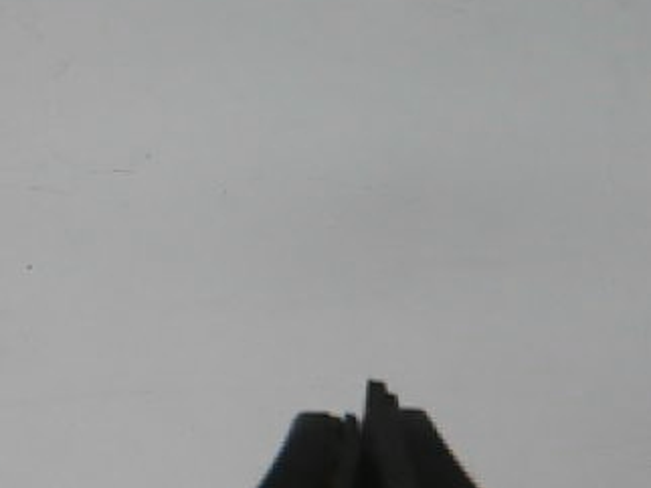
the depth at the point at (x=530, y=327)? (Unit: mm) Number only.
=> 362
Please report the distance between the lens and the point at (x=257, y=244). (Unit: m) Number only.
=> 0.373
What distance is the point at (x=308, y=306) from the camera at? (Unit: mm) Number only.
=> 360
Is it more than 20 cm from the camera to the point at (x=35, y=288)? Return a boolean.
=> true
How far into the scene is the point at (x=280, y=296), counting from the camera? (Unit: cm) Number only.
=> 36.2
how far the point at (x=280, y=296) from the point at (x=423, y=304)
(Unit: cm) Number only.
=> 5.3
